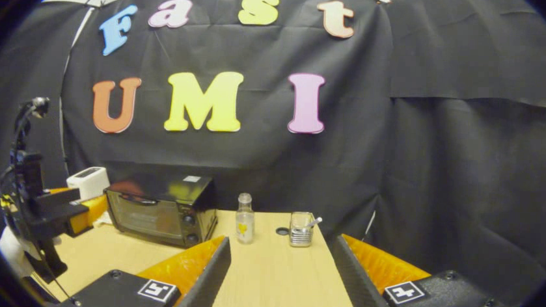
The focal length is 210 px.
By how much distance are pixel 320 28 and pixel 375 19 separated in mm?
310

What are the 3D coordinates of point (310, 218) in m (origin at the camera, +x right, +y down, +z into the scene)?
(0.125, 0.249, 0.667)

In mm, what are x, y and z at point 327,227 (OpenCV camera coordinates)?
(273, 424, 960)

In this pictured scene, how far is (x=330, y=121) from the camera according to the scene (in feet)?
2.842

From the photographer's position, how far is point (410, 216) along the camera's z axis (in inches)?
26.52

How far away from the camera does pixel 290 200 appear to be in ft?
3.069

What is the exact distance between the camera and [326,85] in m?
0.825

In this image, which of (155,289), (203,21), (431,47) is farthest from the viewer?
(203,21)

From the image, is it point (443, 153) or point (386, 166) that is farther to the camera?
point (386, 166)

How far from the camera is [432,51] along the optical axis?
52.1cm

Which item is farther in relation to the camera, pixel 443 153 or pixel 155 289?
pixel 443 153

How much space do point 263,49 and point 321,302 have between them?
1053 mm

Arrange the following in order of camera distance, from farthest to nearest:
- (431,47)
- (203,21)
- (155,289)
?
(203,21)
(431,47)
(155,289)

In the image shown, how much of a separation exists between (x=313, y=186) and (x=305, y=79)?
1.773 ft

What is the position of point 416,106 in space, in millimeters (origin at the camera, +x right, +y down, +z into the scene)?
(573, -219, 677)

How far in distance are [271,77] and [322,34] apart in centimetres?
33.8

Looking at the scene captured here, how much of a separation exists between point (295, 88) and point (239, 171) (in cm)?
47.3

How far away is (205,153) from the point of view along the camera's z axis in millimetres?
897

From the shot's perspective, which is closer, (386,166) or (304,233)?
(304,233)

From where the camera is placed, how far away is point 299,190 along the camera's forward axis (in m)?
0.927

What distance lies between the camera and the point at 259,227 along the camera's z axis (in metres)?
0.729

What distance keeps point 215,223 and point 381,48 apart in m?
1.123

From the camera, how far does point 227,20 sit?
78.2 cm
